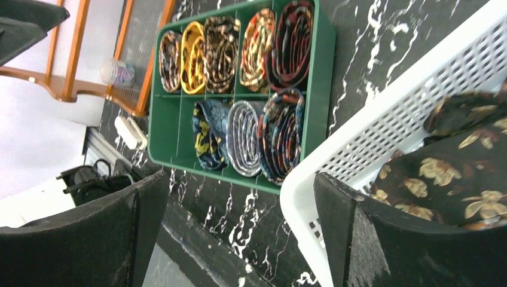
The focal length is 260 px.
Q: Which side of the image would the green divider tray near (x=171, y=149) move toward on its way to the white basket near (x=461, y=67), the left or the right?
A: Right.
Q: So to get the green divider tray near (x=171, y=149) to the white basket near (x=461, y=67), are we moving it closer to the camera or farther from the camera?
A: Closer.
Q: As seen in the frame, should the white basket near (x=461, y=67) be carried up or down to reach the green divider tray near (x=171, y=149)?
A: Down.
